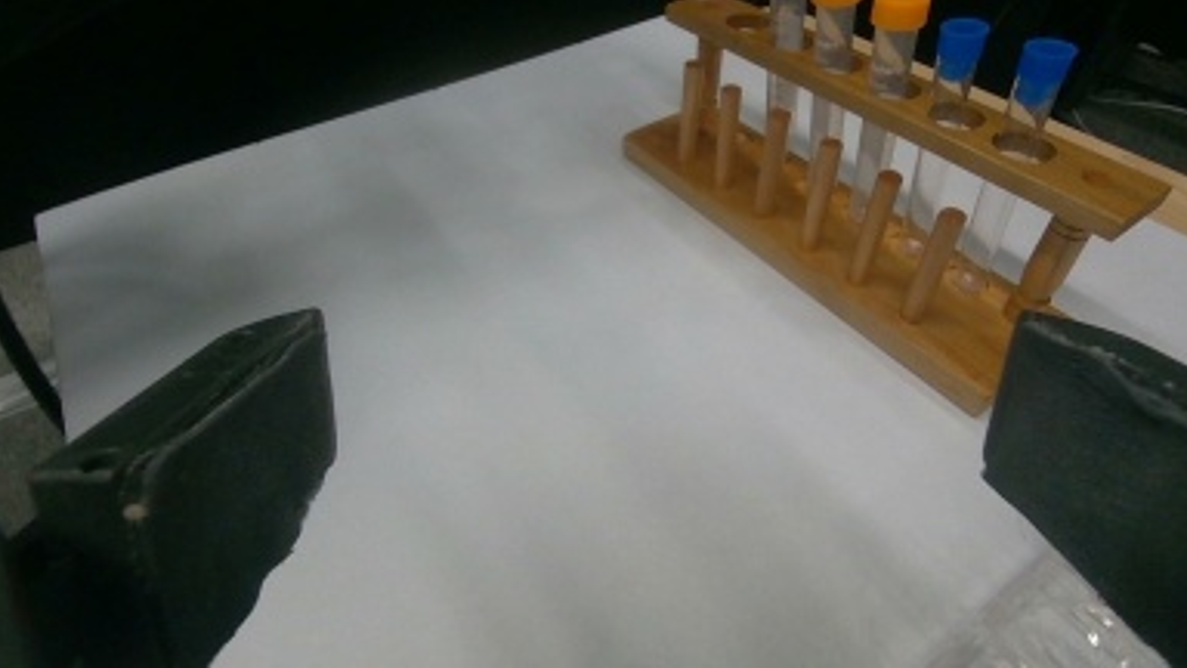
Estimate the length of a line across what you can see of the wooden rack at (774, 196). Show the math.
Actual size: about 23.2 cm
Edges: (668, 5), (1054, 289)
Apparent size = sqrt((1054 - 668)^2 + (289 - 5)^2) = 479 px
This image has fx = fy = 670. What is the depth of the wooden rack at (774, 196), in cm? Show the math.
Distance from the camera = focal length * actual size / apparent size = 670 * 23.2 / 479 = 32.5 cm
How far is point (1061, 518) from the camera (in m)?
0.07
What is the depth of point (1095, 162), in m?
0.25
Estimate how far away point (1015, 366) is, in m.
0.08
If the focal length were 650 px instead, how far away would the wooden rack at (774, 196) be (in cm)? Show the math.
Distance from the camera = focal length * actual size / apparent size = 650 * 23.2 / 479 = 31.5 cm
